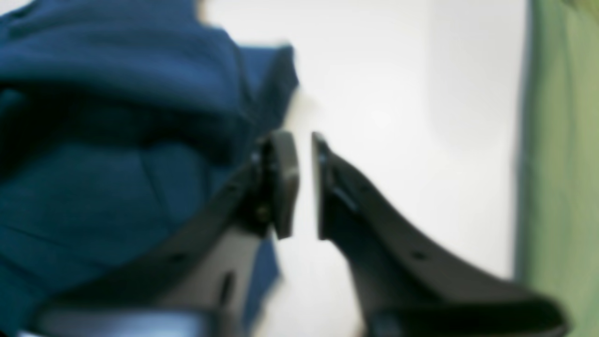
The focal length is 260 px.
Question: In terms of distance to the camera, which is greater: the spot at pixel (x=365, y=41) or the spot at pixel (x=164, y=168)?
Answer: the spot at pixel (x=365, y=41)

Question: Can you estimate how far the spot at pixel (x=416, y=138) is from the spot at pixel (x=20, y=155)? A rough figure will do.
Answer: 28 centimetres

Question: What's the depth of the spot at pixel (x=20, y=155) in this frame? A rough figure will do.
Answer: 16 centimetres

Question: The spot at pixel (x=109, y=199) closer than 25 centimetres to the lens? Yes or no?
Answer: yes

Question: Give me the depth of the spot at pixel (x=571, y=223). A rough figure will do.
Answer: 21 centimetres

